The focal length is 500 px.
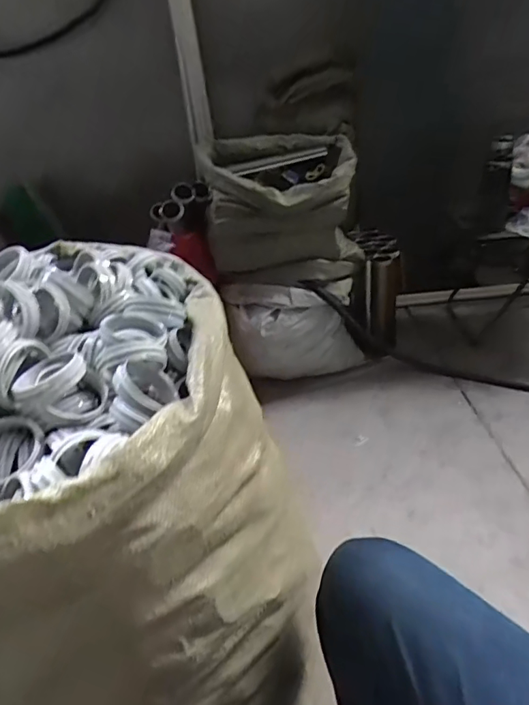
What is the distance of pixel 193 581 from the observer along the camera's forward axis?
1.426 feet

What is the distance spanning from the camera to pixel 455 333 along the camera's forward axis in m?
1.797

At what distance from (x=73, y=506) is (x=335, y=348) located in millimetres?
1344

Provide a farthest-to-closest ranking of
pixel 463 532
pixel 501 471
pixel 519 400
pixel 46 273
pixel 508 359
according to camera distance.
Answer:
pixel 508 359
pixel 519 400
pixel 501 471
pixel 463 532
pixel 46 273

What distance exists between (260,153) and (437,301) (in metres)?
0.844

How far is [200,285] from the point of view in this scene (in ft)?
1.752

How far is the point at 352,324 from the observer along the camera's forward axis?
1589 millimetres

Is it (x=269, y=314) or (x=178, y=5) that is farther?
(x=178, y=5)

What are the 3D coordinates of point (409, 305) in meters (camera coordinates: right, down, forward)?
(0.539, -0.174, 1.854)

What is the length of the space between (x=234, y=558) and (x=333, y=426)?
1.014m

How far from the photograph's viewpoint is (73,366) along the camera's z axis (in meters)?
0.409

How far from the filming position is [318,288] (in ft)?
4.725

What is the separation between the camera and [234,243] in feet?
4.604

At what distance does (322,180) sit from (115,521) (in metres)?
1.120

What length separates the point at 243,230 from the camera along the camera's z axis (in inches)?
52.59

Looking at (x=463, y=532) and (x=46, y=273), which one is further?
(x=463, y=532)

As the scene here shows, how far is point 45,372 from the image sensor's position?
418 millimetres

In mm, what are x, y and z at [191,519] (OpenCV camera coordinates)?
(-59, 137, 408)

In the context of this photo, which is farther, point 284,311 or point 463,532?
point 284,311

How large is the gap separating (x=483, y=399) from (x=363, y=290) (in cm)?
48.2

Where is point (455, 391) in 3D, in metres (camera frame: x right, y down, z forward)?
(0.535, 0.108, 1.399)

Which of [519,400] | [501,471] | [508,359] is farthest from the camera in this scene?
[508,359]

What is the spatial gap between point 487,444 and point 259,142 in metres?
1.051
